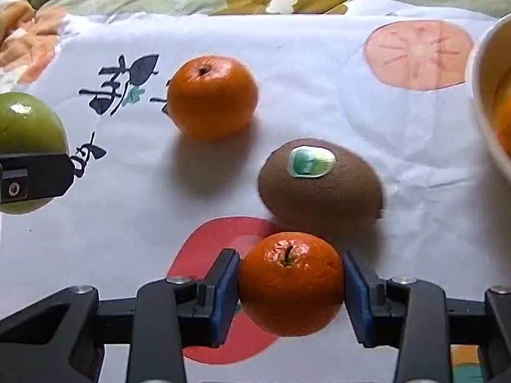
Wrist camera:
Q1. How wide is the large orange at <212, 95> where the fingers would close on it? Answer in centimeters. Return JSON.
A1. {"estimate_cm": 5.5}

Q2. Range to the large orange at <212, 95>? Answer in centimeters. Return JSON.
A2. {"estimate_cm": 26.5}

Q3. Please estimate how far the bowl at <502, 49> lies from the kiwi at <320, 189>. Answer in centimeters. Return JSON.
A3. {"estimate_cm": 15.7}

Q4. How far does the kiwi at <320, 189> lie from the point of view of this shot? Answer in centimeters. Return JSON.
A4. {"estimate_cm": 21.2}

